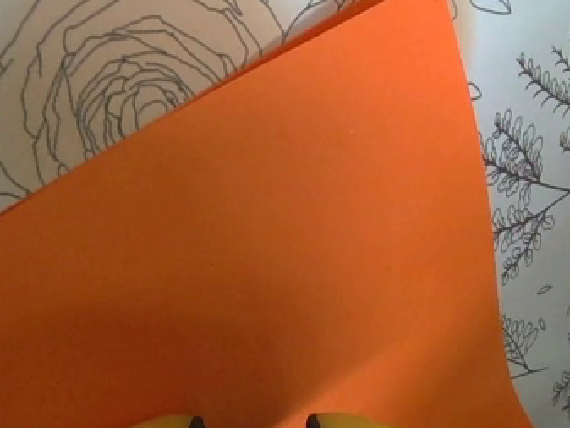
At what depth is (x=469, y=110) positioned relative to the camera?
0.113 meters

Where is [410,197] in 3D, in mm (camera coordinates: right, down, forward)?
(20, -3, 107)

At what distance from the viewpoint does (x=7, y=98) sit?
6.9 centimetres

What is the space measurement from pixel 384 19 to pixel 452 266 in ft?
0.151

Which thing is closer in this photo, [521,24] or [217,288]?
[217,288]

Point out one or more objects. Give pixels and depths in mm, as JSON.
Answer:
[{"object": "sheet", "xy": [203, 285], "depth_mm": 87}]

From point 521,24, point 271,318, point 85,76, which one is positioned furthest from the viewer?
point 521,24

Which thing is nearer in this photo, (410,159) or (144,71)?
(144,71)

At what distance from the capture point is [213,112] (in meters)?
0.084

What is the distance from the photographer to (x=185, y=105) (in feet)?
0.270

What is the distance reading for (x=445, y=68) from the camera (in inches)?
4.22

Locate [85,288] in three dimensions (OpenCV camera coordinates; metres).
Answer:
(-0.024, 0.009, 0.078)

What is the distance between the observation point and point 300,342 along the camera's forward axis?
0.100 metres

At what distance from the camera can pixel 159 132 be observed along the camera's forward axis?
8.0 cm

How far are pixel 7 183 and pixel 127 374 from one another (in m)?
0.029

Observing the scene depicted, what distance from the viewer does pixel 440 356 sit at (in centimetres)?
12.3

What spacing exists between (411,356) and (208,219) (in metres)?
0.051

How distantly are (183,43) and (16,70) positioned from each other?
0.021m
